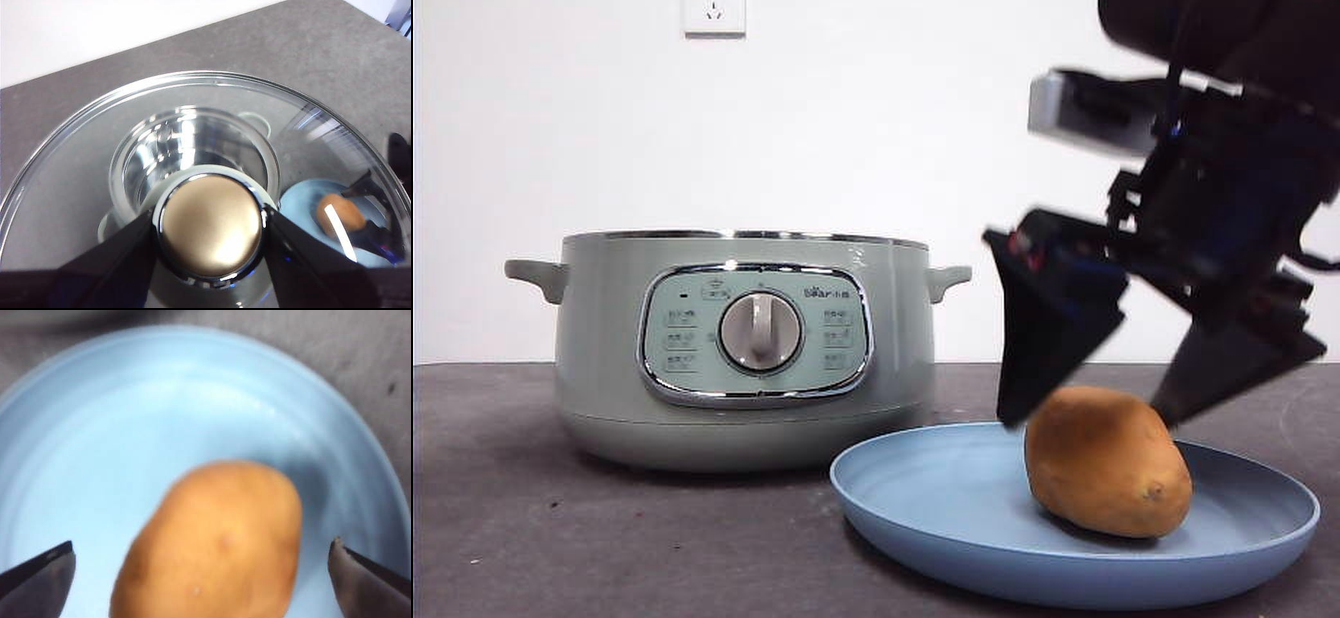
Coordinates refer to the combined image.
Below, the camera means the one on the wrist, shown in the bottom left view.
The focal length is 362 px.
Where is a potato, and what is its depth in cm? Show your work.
Position in the image: (213, 563)
Edge pixels: (121, 567), (297, 567)
Apparent size = 297 - 121 = 176 px
Actual size: about 5.9 cm
Distance = focal length * actual size / apparent size = 362 * 5.9 / 176 = 12.1 cm
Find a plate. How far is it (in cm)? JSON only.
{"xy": [101, 434], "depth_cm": 17.8}
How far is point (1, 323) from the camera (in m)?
0.17
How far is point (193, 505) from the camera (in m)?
0.12
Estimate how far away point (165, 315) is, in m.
0.19
